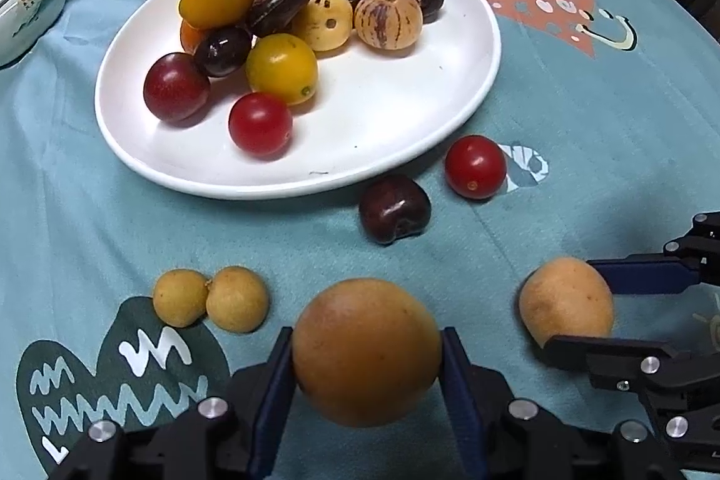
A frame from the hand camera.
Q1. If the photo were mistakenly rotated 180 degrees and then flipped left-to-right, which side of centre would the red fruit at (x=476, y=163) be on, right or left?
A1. Right.

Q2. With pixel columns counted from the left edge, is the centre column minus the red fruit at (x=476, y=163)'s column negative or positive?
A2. Negative.

